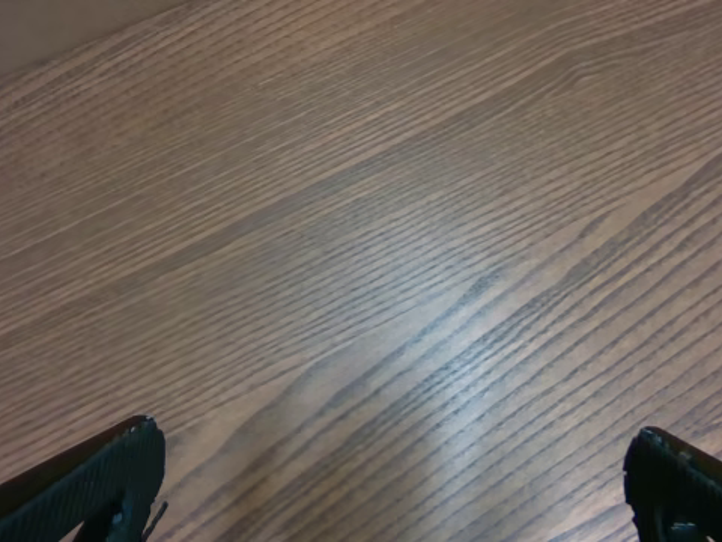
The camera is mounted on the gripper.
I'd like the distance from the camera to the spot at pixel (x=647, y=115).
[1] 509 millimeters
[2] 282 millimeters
2
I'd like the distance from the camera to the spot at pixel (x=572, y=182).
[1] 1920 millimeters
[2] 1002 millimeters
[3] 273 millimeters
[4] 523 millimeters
3
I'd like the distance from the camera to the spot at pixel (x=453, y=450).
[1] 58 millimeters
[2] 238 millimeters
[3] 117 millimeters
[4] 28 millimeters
2
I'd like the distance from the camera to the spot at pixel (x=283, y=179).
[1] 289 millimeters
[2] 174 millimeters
1
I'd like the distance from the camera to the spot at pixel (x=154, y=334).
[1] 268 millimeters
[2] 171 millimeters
1
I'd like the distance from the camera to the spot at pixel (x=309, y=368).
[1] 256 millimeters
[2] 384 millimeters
1
